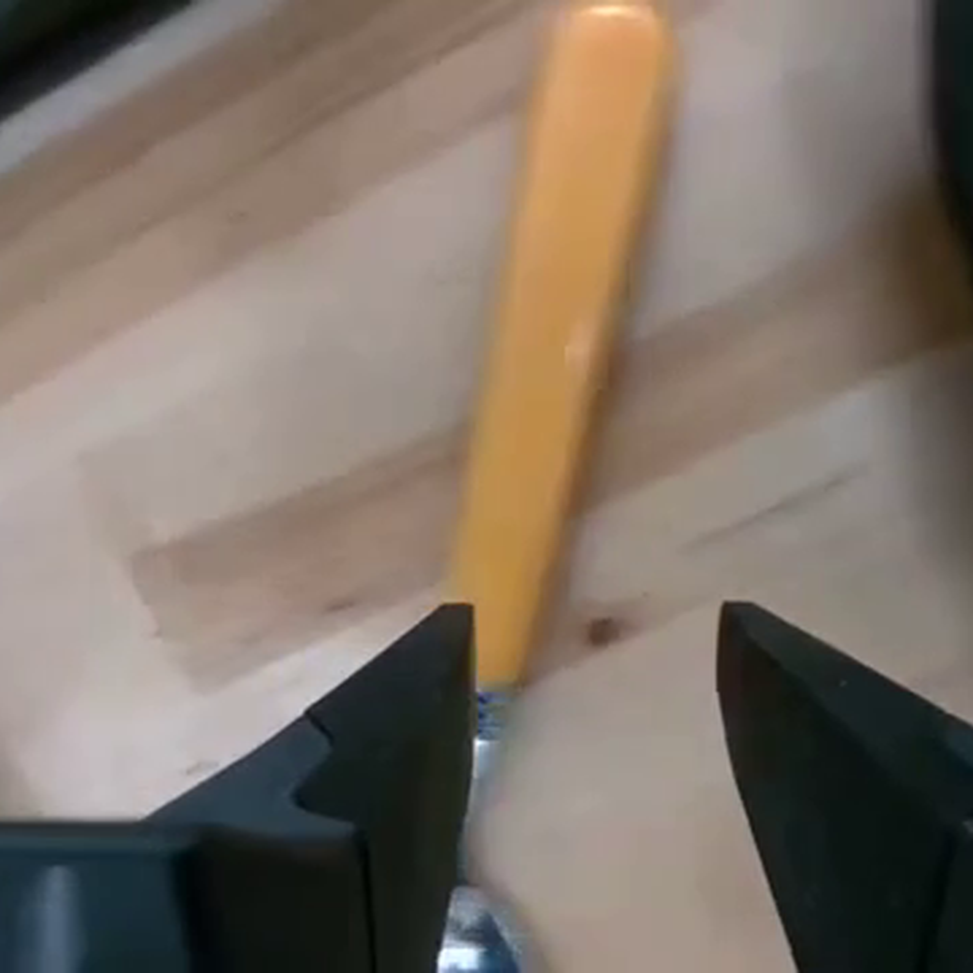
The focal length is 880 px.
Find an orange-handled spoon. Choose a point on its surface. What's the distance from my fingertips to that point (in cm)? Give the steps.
Where the fingertips would meet: pixel (608, 646), depth: about 11.0 cm
Orange-handled spoon: pixel (555, 325), depth: about 12.3 cm
Forward = object depth - fingertip depth = 12.3 - 11.0 = 1.3 cm
Right of the fingertips: about -0.6 cm
Down from the fingertips: about -4.3 cm
Straight-line distance = sqrt(forward^2 + right^2 + down^2) = sqrt(1.3^2 + (-0.6)^2 + (-4.3)^2) = 4.5 cm
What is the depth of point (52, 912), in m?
0.035
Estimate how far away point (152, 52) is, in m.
0.130
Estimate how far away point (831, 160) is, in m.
0.122
